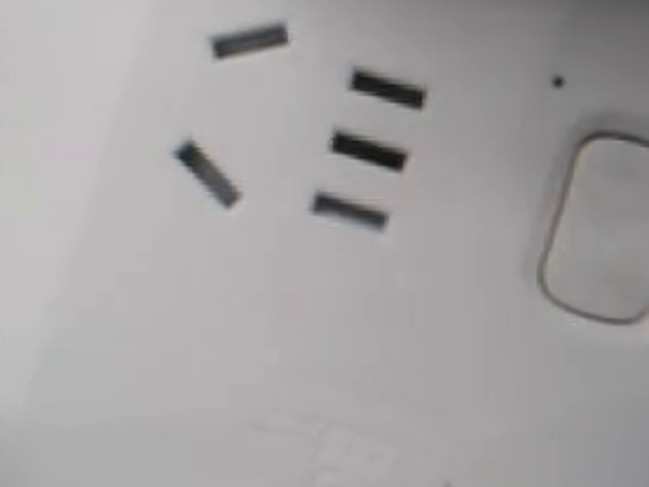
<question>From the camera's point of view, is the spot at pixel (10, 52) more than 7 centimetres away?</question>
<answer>Yep</answer>
